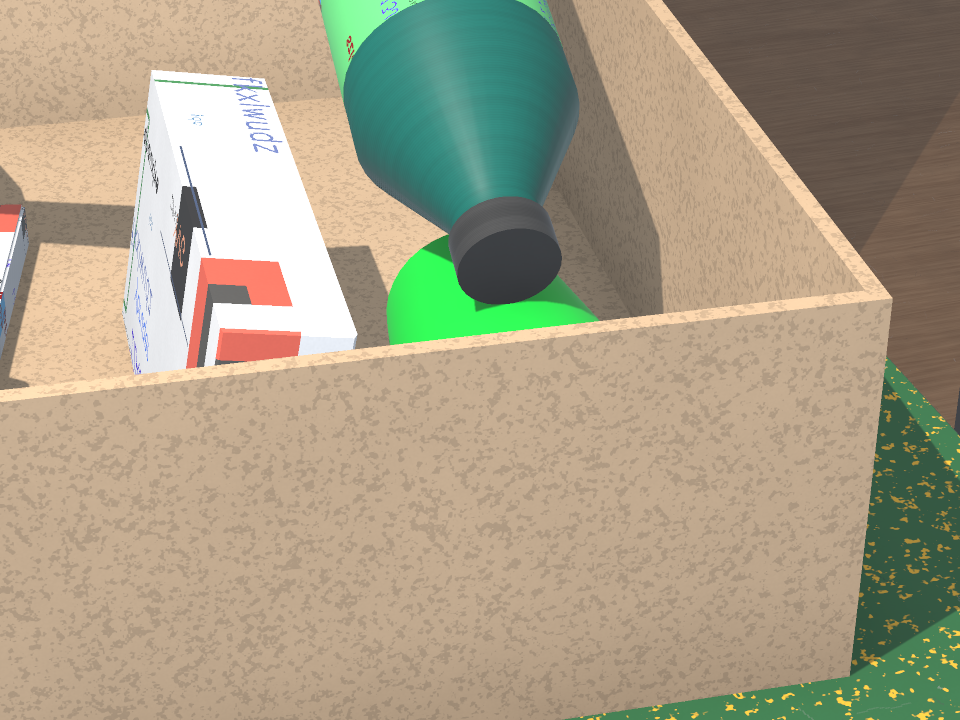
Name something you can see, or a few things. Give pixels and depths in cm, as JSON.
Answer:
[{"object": "bottle", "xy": [462, 125], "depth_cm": 64.6}]

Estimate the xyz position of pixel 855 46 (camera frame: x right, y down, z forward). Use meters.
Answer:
(0.455, -0.380, 2.763)

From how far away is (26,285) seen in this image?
80.5cm

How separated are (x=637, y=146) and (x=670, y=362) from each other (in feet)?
0.68

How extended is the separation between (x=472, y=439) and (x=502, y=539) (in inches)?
1.27

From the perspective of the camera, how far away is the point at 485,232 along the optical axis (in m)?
0.63

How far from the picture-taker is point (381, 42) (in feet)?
2.18

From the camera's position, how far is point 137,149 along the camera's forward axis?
2.944ft

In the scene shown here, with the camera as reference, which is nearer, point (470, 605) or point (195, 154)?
point (470, 605)

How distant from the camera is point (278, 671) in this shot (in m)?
0.58

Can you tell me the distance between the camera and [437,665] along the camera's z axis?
23.31 inches

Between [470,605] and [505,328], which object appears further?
[505,328]

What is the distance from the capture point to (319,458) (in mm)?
551

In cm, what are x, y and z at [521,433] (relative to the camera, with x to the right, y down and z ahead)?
(1.0, 1.8, 56.0)

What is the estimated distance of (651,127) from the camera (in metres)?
0.74

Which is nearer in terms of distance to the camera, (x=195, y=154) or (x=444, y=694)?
(x=444, y=694)

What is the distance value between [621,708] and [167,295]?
0.19m

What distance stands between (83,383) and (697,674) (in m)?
0.19
